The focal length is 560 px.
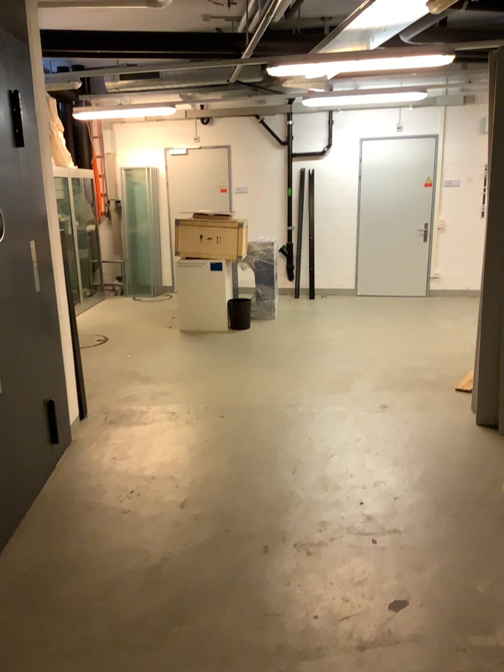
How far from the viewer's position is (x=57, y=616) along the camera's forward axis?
2.28 m

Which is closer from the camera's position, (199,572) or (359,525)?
(199,572)

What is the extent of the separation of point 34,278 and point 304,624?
222cm

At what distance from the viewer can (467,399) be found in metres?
4.50

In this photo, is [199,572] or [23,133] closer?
[199,572]

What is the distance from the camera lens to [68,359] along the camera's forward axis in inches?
151

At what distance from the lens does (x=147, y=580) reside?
2488 mm

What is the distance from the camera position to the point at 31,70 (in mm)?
3164

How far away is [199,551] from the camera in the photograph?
106 inches

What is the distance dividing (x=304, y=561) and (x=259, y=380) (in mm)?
2404

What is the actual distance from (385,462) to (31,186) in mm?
2636

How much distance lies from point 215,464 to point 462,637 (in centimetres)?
176

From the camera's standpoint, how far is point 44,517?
2984mm

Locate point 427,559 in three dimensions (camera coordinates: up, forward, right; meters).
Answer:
(-1.07, 2.59, 0.82)

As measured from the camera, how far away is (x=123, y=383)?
4879 mm

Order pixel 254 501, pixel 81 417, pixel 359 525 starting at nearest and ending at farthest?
pixel 359 525 → pixel 254 501 → pixel 81 417

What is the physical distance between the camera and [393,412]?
4258mm

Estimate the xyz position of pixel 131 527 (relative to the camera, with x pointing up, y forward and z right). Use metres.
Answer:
(-1.03, 2.89, -0.62)

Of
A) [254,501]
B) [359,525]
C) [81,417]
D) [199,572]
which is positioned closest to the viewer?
[199,572]

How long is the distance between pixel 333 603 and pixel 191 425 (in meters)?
2.00

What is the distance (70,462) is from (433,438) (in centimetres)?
241

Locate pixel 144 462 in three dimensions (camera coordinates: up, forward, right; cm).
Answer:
(-85, 358, -68)
